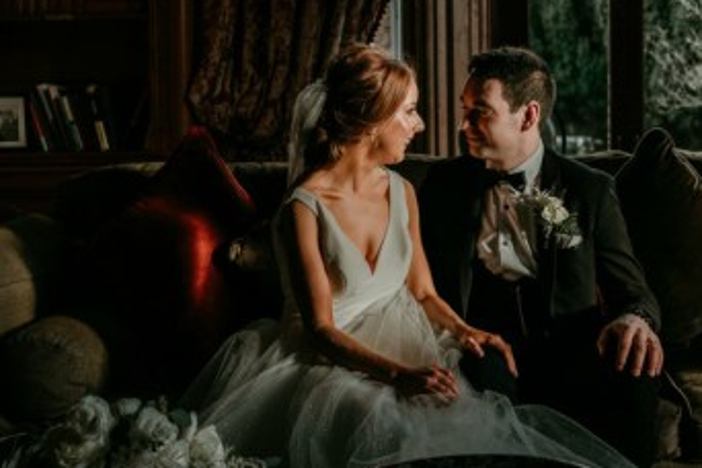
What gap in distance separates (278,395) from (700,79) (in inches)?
141

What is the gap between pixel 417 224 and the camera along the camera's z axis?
2.88m

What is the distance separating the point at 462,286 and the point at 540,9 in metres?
2.87

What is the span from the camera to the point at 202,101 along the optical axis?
4719 millimetres

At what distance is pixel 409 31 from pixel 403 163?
212 centimetres

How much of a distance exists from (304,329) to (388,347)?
0.59 ft

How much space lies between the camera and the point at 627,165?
3.20 meters

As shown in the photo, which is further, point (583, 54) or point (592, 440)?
point (583, 54)

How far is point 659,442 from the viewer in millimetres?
2622

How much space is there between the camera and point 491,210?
2.99 meters

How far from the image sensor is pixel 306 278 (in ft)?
8.51

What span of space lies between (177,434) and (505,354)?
3.29ft

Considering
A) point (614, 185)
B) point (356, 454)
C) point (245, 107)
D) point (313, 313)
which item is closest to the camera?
point (356, 454)

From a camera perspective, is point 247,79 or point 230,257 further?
point 247,79

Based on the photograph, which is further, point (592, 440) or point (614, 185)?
point (614, 185)

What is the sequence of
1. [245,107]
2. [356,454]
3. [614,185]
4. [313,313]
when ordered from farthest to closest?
[245,107], [614,185], [313,313], [356,454]

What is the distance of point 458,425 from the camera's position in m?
2.19

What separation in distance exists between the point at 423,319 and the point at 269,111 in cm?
213

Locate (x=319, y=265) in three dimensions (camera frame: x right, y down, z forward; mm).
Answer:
(-64, 65, 2612)

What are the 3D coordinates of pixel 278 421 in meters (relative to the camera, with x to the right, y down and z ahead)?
(-0.14, 0.35, 2.41)

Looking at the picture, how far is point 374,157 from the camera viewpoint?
2753mm

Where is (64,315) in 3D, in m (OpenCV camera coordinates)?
(-0.64, 0.18, 2.92)

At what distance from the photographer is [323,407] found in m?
2.34
